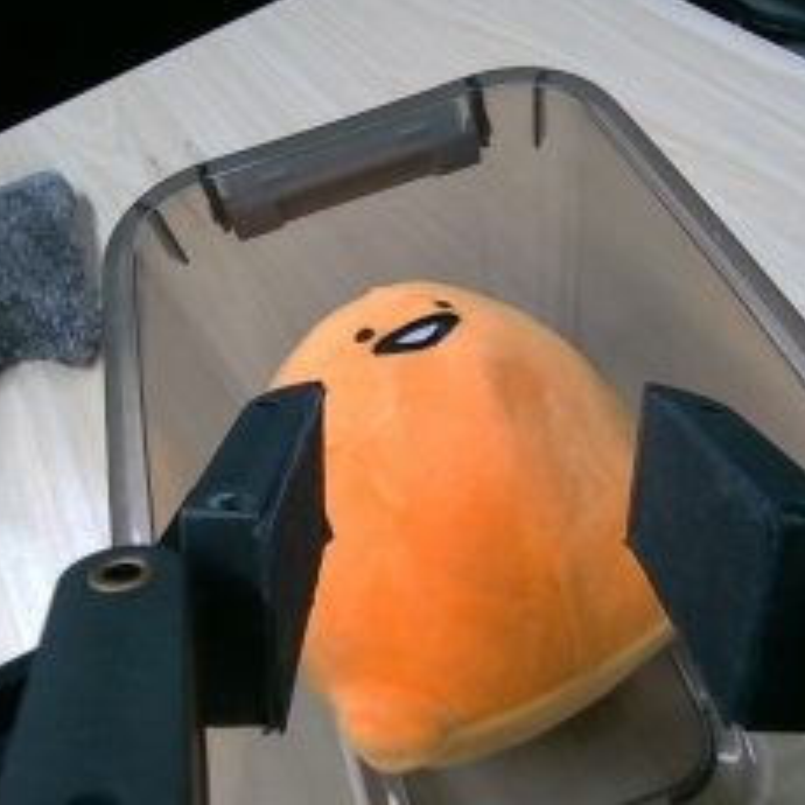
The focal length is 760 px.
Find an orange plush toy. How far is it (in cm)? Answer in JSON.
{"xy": [470, 491], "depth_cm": 18.8}
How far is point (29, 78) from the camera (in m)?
0.732
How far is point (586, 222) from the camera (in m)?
0.263
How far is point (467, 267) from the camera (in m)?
0.301
